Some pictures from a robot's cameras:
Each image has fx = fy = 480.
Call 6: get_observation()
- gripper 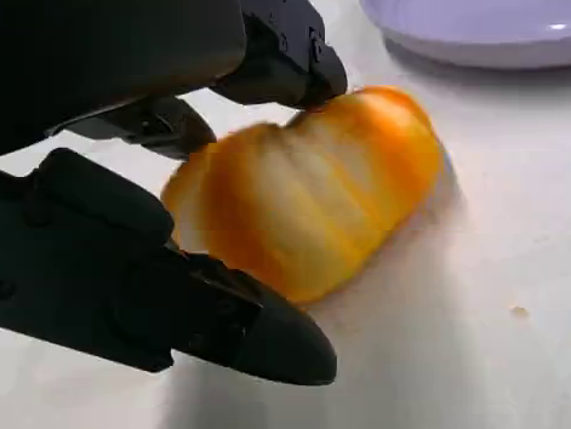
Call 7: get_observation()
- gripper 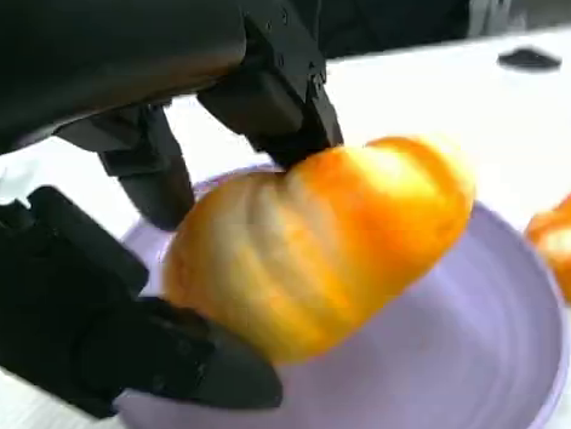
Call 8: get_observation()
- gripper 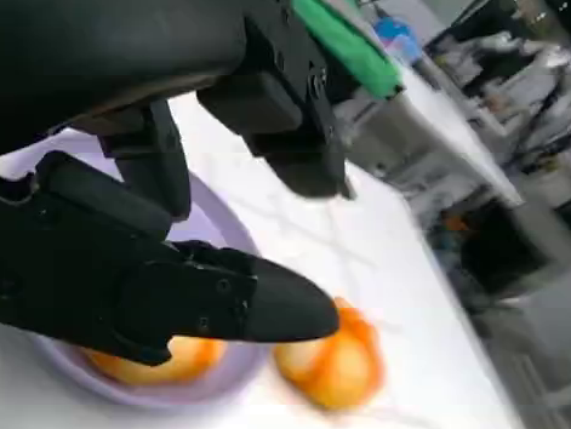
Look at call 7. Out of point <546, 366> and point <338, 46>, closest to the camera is point <546, 366>.
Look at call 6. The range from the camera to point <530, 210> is 15.6 cm.
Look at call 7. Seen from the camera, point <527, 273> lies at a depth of 21.0 cm.
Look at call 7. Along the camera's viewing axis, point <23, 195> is 32.8 cm out.
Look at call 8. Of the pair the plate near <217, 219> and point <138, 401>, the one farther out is the plate near <217, 219>.
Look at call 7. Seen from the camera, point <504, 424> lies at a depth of 16.0 cm.
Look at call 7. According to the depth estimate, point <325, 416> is 18.5 cm from the camera.
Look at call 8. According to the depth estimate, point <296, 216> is 52.2 cm from the camera.
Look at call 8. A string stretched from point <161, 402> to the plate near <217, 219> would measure 17.3 cm.
